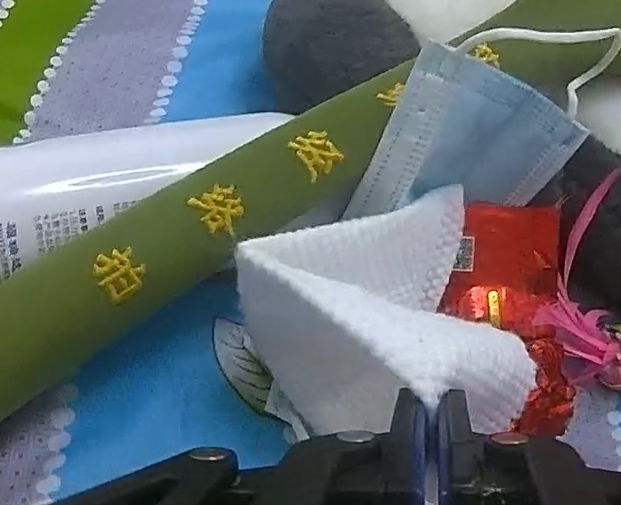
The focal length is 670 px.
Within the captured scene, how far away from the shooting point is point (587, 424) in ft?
0.877

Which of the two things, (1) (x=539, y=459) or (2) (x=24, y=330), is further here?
(2) (x=24, y=330)

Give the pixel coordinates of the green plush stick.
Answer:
(219,234)

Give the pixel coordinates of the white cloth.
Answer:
(384,305)

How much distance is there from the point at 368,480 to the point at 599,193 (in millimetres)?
206

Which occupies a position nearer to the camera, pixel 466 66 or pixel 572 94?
pixel 466 66

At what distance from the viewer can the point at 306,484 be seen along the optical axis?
0.088 meters

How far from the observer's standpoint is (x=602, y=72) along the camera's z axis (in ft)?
0.840

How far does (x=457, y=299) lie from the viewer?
260 millimetres

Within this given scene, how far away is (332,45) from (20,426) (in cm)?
19.3

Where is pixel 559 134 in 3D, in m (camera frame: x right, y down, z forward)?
(0.097, -0.047, 0.247)

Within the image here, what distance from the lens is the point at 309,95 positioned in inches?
11.42

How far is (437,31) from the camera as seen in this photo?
0.255m

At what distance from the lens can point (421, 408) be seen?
0.131 meters

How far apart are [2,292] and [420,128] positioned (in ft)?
0.470

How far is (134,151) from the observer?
0.222m

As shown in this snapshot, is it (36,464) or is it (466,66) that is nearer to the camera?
(36,464)

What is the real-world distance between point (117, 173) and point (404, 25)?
0.427 ft

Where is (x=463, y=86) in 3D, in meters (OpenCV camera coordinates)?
(0.051, -0.057, 0.218)
